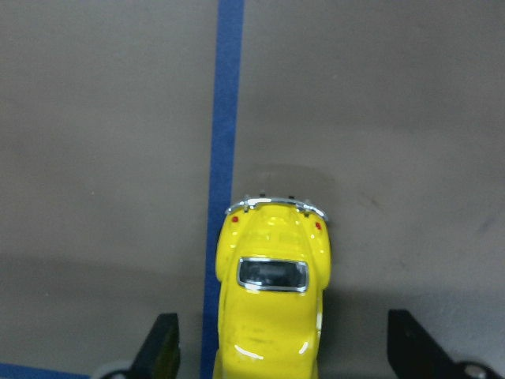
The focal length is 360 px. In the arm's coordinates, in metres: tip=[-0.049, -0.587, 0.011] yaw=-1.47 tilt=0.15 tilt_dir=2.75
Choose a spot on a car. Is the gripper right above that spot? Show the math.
Car: at (274, 253)
Spot straight below the gripper: (282, 324)
Offset right in the image ≈ -0.003 m
Offset up in the image ≈ 0.041 m
Image right, in the arm's axes = (cos(yaw), sin(yaw)) = (cos(-1.47), sin(-1.47)) = (0.101, -0.995)
Image up, in the arm's axes = (-sin(yaw), cos(yaw)) = (0.995, 0.101)
Move = offset right × image right + offset up × image up = -0.003 × (0.101, -0.995) + 0.041 × (0.995, 0.101) = (0.040, 0.007) m
Goal = tip + move = (-0.049, -0.587) + (0.040, 0.007) = (-0.009, -0.580) m
Distance to move = √(0.040² + 0.007²) = 0.041 m
Lined up (within 0.02 m)? 0.041 ≥ 0.02, so no
